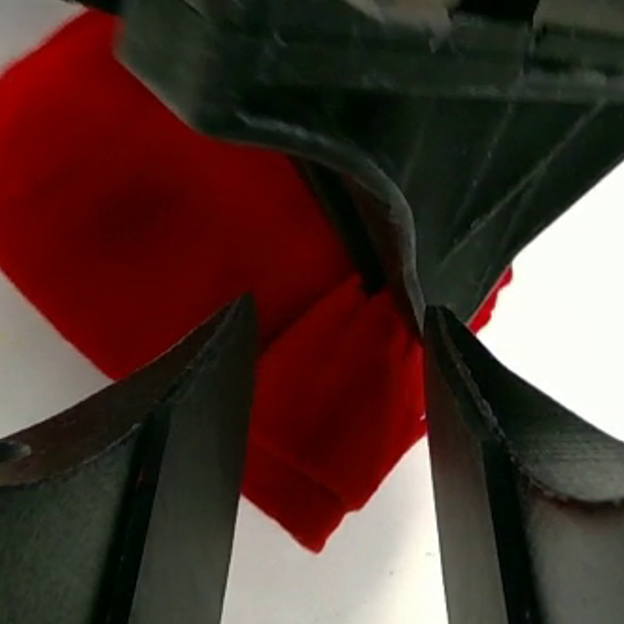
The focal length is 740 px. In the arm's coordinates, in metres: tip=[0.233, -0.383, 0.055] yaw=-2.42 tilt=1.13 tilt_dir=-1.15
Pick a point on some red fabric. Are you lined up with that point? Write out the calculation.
Red fabric: pixel (129, 222)
Spot straight below the gripper: (270, 323)
Gap right in the picture ~ -0.034 m
Gap up in the picture ~ 0.022 m
Picture right, in the arm's axes = (cos(yaw), sin(yaw)) = (cos(-2.42), sin(-2.42)) = (-0.751, -0.661)
Picture up, in the arm's axes = (-sin(yaw), cos(yaw)) = (0.661, -0.751)
Move = gap right * picture right + gap up * picture up = -0.034 * (-0.751, -0.661) + 0.022 * (0.661, -0.751) = (0.040, 0.006) m
Goal = tip + move = (0.233, -0.383) + (0.040, 0.006) = (0.273, -0.377) m
Distance to move = sqrt(0.040**2 + 0.006**2) = 0.040 m
Lined up (within 0.02 m)? 0.040 >= 0.02, so no
